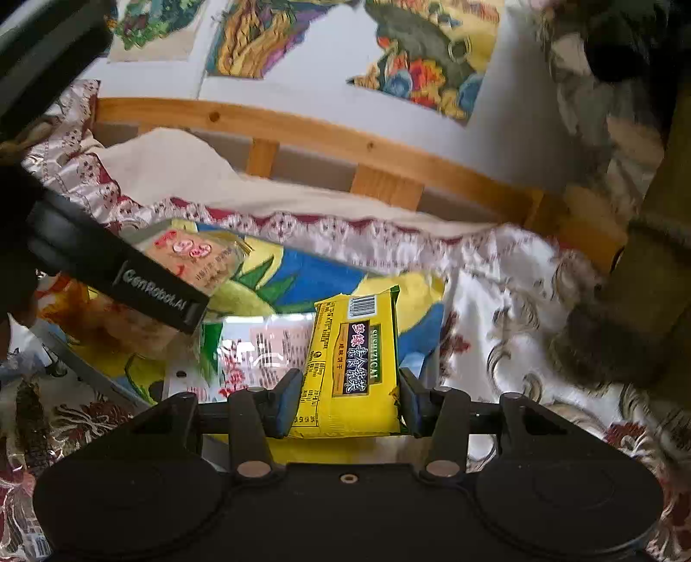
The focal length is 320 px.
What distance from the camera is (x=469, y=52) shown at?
1.400ft

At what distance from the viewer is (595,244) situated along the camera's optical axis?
36.5cm

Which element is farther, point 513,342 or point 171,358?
point 513,342

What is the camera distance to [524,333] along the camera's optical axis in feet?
0.900

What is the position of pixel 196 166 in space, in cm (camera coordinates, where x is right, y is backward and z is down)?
(-24.2, -44.0, -20.9)

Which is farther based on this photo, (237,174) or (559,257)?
(237,174)

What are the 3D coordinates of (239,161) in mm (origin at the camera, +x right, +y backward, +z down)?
(-185, -489, -230)

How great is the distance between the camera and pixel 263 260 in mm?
348

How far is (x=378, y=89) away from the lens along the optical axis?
1.569 ft

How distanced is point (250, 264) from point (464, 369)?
9.58 inches

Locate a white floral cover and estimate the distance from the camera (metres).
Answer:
[518,346], 0.266 metres

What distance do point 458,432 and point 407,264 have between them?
325mm

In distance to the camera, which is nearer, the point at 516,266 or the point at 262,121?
the point at 516,266

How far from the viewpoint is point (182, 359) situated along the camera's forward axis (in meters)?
0.199

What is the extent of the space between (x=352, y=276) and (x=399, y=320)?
75mm

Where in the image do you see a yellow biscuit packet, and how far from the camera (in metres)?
[354,359], 0.141 metres

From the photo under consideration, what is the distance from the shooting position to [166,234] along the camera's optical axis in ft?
0.673

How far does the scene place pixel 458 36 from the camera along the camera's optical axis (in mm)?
415

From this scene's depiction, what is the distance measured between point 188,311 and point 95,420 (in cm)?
11.6
